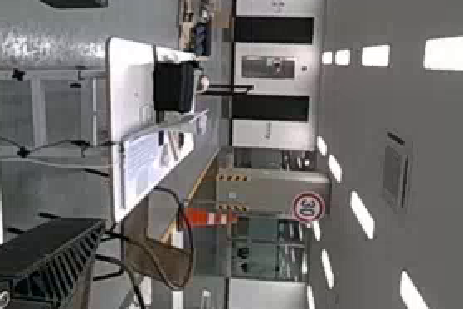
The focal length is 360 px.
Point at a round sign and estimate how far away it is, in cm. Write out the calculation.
Pixel: (307, 203)
Edges: (292, 207), (324, 207)
Apparent size = 324 - 292 = 32 px
Actual size ≈ 46.0 cm
Depth = focal length × actual size / apparent size = 360 × 46.0 / 32 = 517.5 cm
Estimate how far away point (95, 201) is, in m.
2.483
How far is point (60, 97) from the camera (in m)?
2.085
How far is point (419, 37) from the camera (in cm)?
365.8
